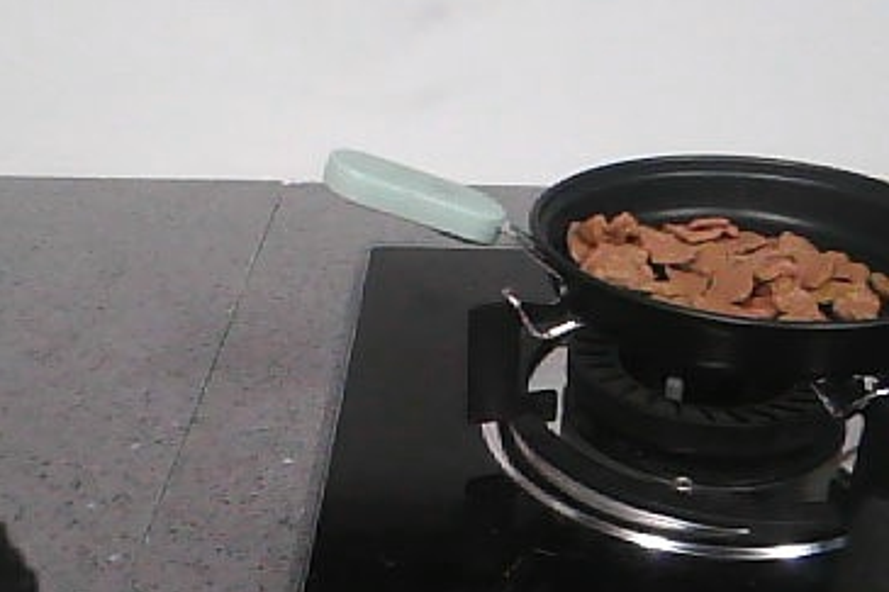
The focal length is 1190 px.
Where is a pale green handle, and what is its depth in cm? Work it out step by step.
Pixel: (383, 186)
Opposite edges: (325, 166), (503, 225)
Size in pixels = sqrt((503 - 325)**2 + (225 - 166)**2) = 188 px
Real size ~ 6.4 cm
Distance = focal length * real size / size in pixels = 1190 * 6.4 / 188 = 40.5 cm
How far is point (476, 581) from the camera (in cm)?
39.8
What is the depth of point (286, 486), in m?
0.451
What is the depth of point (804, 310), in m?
0.421
